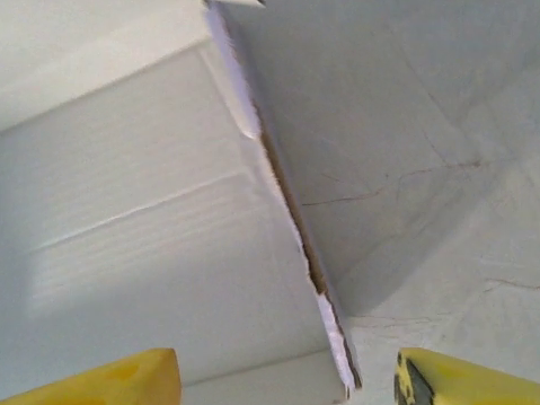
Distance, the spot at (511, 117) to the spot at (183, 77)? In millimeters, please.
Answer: Straight line: 119 millimetres.
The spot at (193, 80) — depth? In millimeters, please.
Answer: 168 millimetres or so.
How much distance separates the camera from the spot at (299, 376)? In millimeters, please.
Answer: Somewhere near 183 millimetres.
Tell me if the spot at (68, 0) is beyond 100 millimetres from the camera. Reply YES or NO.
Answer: YES
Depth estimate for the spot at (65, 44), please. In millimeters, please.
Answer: About 173 millimetres from the camera.
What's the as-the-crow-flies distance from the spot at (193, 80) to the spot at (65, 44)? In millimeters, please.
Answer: Around 53 millimetres, point to point.
